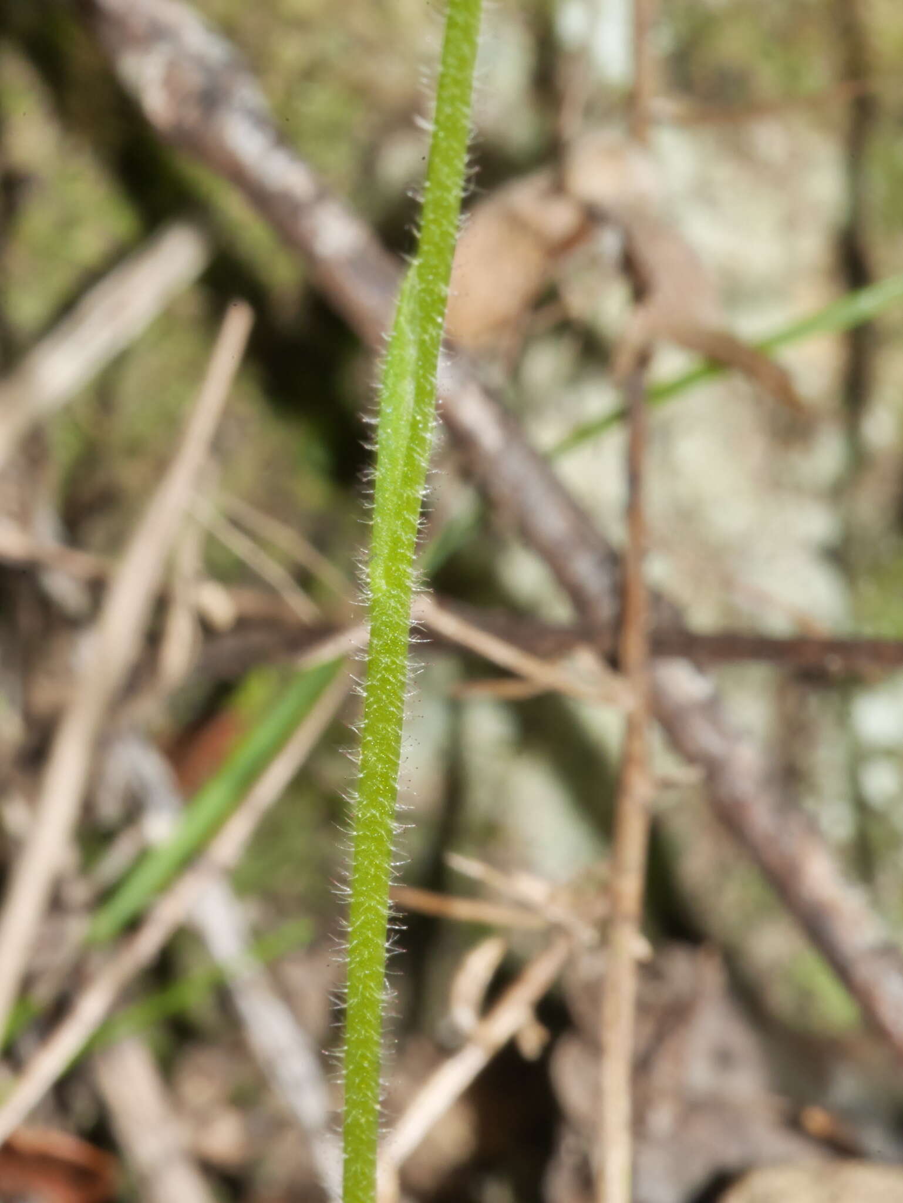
Q1. Judging by the image, how wide do you think the thin brown stick at [474, 1054] is? Measure in cm.
A1. 0.2 cm, roughly.

Q2. At what distance from the camera does the thin brown stick at [474, 1054] appear? Measure in cm.
A2. Somewhere near 13.6 cm.

Q3. From where this photo was taken, how far away is the green grass blade at [212, 804]? Measure in cm.
A3. Around 15.0 cm.

